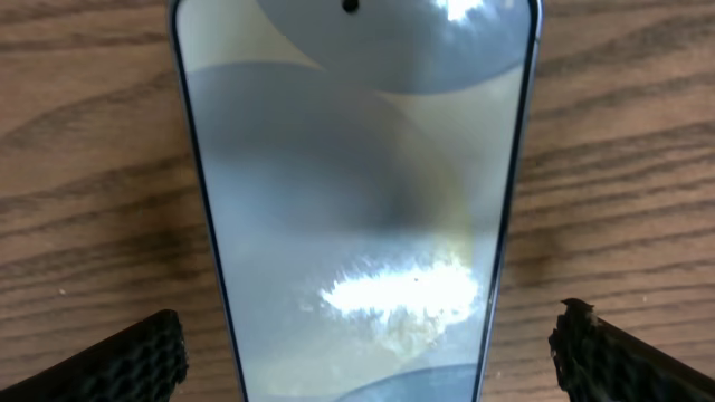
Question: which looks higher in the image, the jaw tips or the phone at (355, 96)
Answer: the phone at (355, 96)

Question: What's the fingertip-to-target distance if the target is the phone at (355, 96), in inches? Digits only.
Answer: 2.3

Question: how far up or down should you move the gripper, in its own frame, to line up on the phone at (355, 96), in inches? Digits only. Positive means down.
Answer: -2.3

